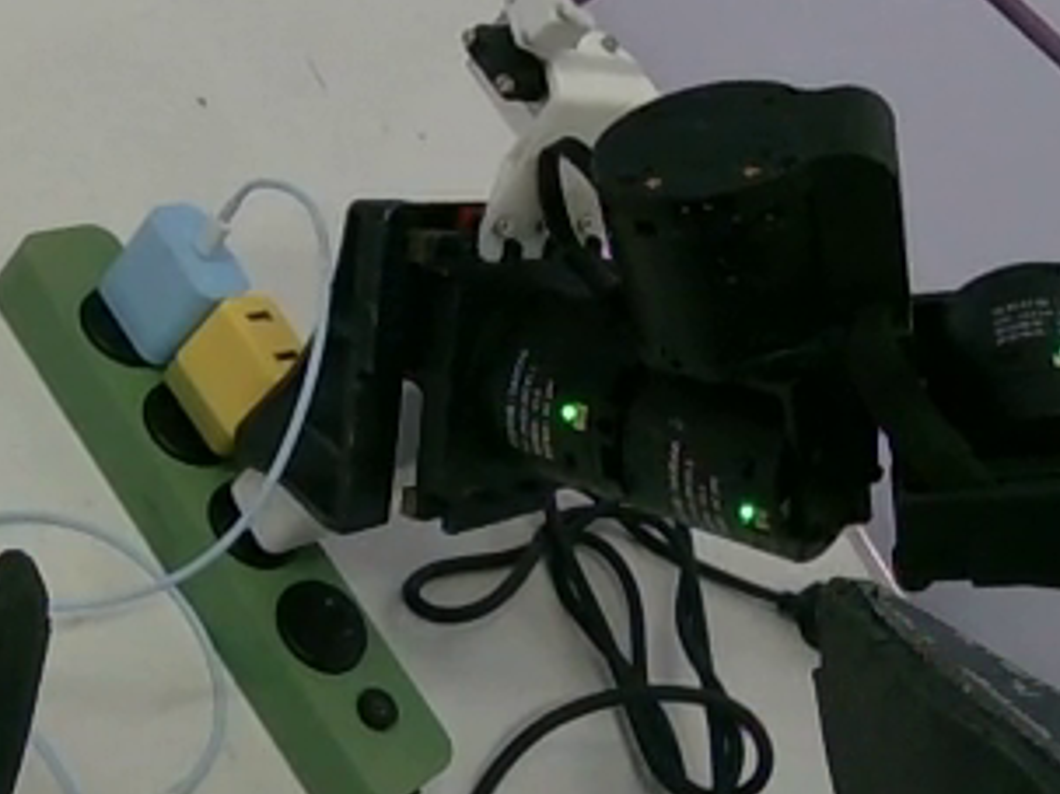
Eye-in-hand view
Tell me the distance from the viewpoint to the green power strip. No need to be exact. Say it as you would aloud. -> Forty-seven centimetres
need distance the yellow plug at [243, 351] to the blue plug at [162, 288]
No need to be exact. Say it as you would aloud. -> Four centimetres
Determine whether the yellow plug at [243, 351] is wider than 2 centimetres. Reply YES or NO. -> YES
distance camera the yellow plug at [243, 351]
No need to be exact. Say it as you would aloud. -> Forty-eight centimetres
